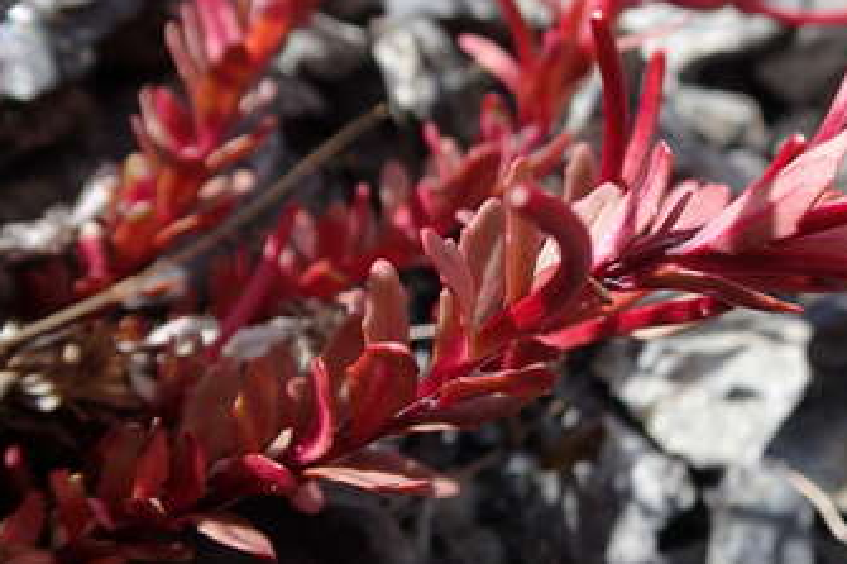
Q: Can u tell how long the red leaf near (385, 474) is
Report lengths in centimeters.
A: ~1.5 cm
